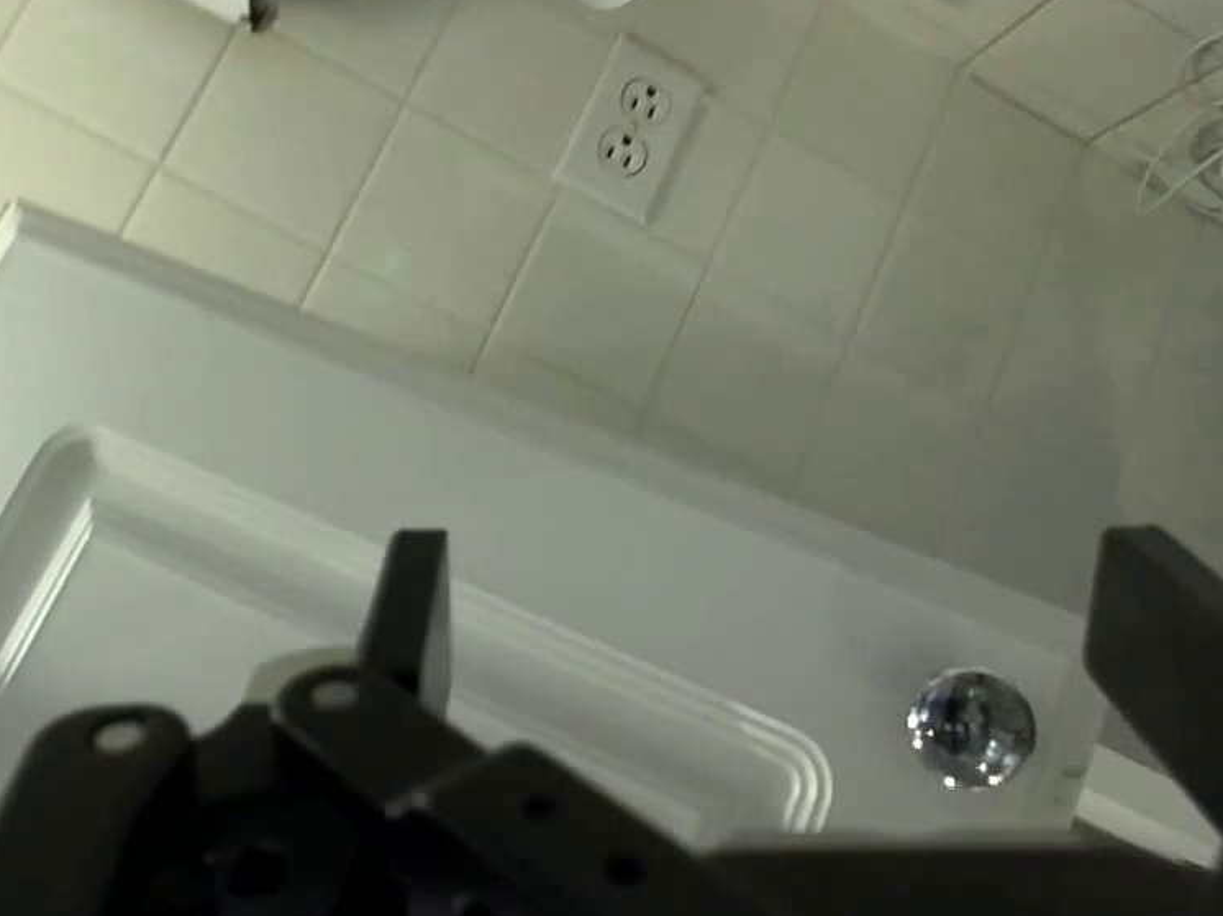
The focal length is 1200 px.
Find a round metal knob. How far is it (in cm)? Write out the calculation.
Location: (969, 718)
Edges: (930, 769), (1012, 687)
Apparent size = √((1012 - 930)² + (769 - 687)²) = 116 px
Physical size ≈ 2.9 cm
Distance = focal length × physical size / apparent size = 1200 × 2.9 / 116 = 30.0 cm
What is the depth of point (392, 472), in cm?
35.5
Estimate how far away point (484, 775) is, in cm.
9.5
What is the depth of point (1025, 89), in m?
0.841
